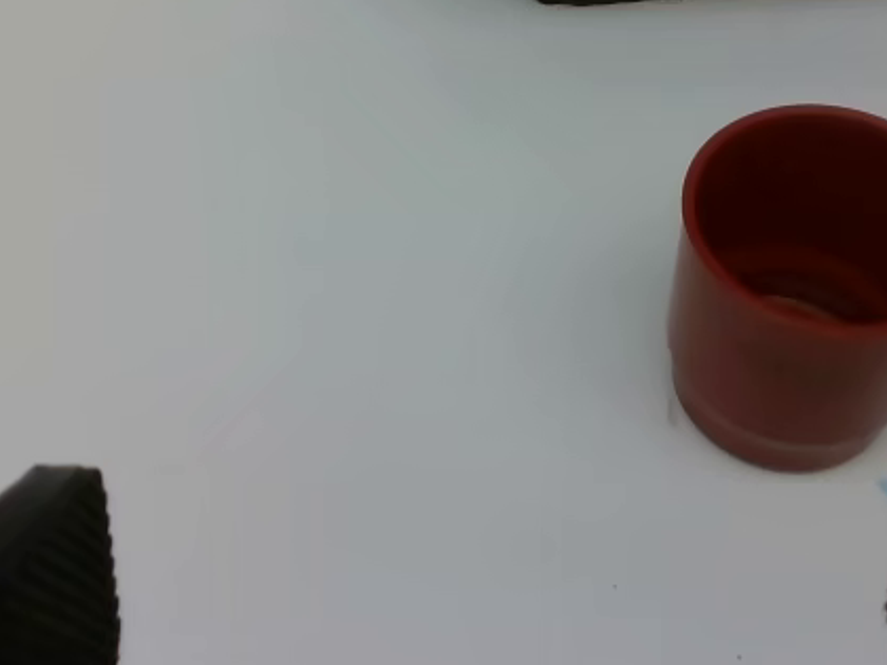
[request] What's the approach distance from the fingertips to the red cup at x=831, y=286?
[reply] 291 mm.
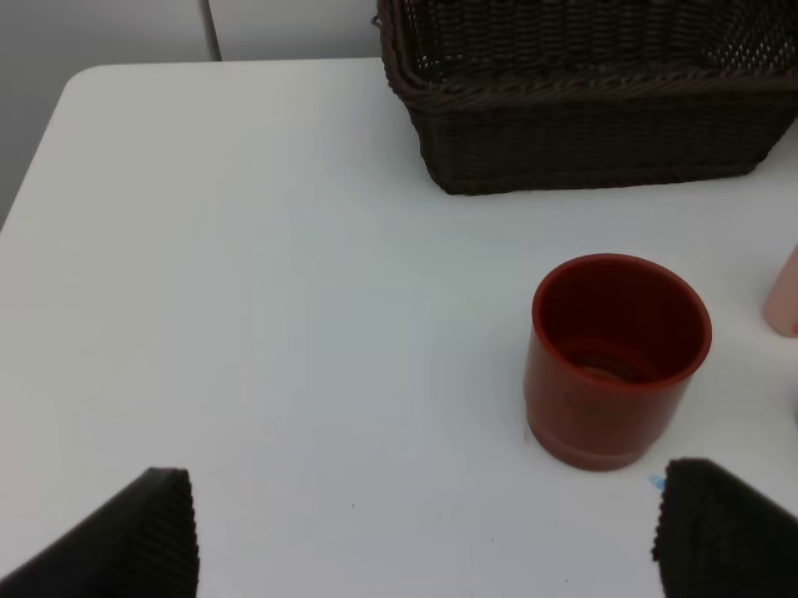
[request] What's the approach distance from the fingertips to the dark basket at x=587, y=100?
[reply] 388 mm.
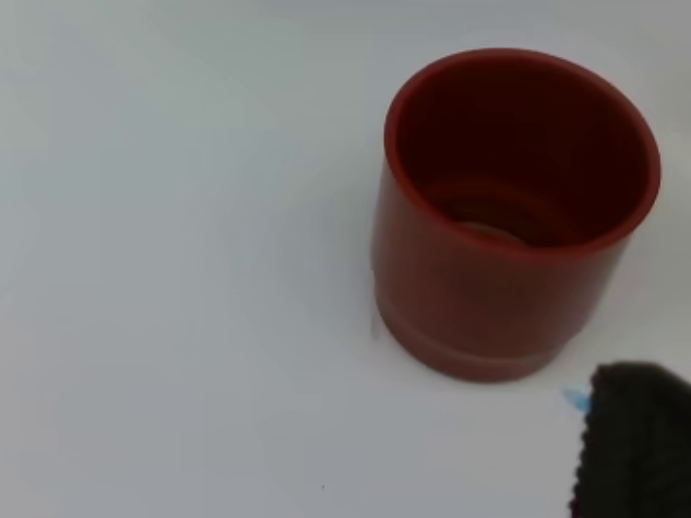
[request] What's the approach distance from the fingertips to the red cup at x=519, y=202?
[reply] 290 mm.
